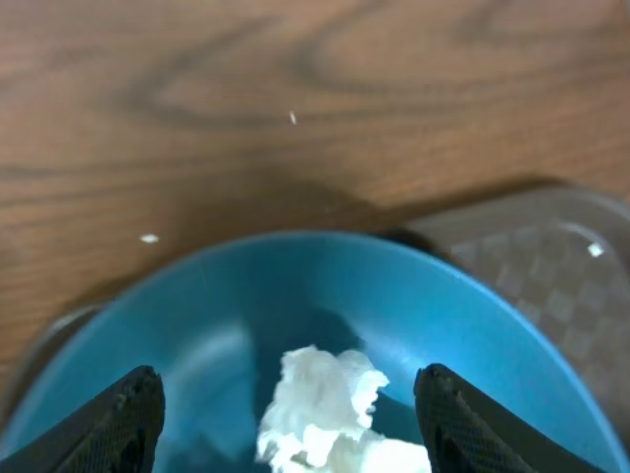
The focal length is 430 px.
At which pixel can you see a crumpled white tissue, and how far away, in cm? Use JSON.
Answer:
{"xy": [323, 410], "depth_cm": 14.7}

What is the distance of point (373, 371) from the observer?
160mm

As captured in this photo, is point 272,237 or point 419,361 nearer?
point 272,237

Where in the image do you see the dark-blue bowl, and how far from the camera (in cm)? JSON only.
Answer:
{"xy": [206, 309], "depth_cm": 16.9}

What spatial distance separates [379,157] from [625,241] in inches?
4.94

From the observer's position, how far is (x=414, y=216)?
0.702 ft

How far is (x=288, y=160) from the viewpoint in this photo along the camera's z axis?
218mm

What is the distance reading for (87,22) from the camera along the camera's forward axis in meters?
0.233

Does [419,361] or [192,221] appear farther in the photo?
[192,221]

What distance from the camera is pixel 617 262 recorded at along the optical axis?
216mm

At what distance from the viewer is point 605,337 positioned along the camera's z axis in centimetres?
20.5

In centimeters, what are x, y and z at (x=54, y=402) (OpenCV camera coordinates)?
(-8.5, 5.4, 13.2)

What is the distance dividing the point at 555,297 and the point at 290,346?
0.128 m

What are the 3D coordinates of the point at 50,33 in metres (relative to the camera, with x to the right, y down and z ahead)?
(-0.149, -0.115, 0.229)

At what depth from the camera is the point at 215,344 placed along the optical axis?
7.09 inches

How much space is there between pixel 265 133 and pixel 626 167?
19.3 cm

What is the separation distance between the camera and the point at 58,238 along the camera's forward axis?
0.195 metres

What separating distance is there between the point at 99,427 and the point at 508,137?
0.770 feet
